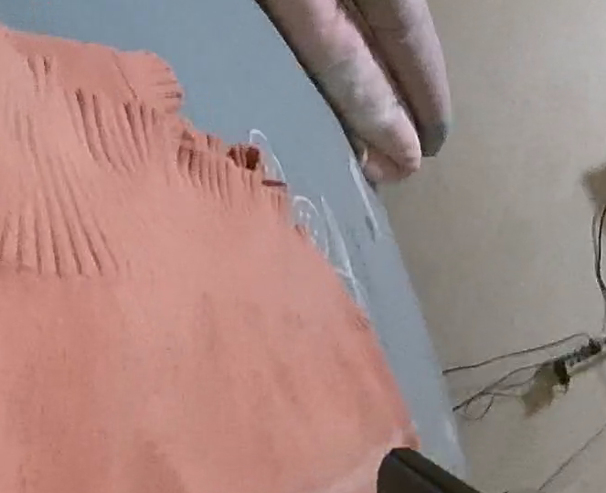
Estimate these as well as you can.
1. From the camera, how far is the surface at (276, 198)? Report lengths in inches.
Approximately 15.5 inches
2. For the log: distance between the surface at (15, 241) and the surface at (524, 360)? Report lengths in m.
Approximately 1.627 metres
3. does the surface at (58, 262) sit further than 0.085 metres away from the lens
Yes
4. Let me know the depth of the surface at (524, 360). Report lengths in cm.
Approximately 162.8 centimetres
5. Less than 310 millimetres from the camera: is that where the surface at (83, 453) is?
Yes
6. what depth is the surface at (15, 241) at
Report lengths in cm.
Approximately 14.8 centimetres
